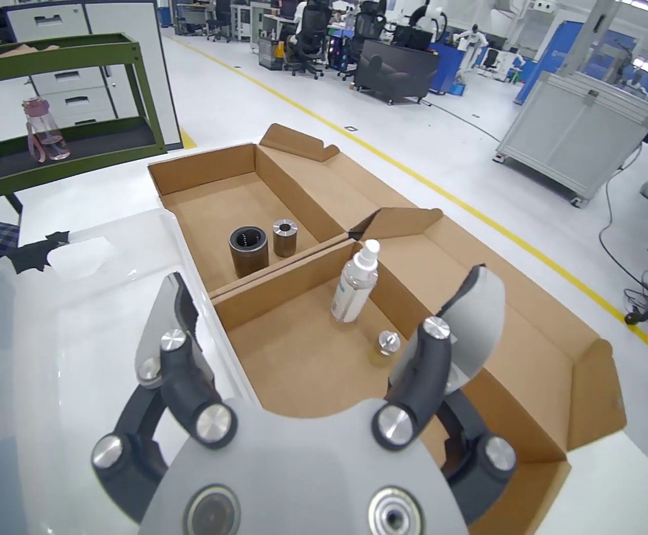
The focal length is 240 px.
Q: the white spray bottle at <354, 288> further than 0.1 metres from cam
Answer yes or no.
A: yes
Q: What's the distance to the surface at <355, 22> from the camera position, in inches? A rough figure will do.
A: 136
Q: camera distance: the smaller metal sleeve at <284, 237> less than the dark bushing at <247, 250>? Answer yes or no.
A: no
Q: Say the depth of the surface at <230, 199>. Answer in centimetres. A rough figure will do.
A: 49
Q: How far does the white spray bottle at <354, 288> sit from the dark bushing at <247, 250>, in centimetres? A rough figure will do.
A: 14
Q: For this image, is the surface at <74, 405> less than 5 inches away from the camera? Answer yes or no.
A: no
